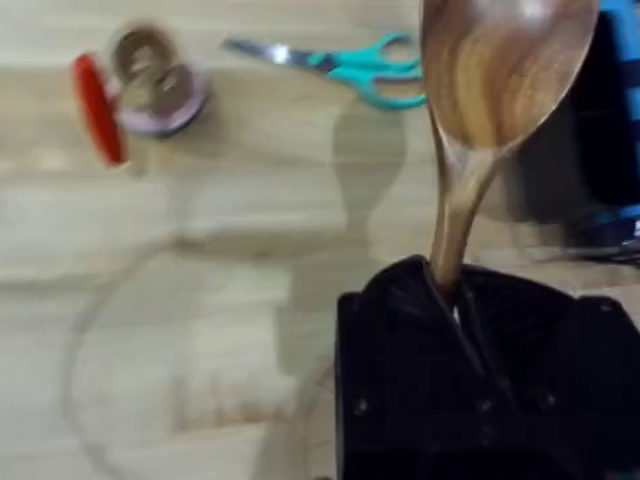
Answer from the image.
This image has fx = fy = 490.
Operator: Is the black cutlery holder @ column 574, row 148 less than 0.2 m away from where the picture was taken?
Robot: no
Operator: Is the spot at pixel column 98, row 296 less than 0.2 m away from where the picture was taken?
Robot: no
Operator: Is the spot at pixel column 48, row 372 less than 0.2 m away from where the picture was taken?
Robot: no
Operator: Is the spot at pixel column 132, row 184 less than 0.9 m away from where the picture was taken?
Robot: yes
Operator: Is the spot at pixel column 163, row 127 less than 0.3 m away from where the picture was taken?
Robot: no
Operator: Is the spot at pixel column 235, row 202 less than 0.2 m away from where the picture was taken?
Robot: no
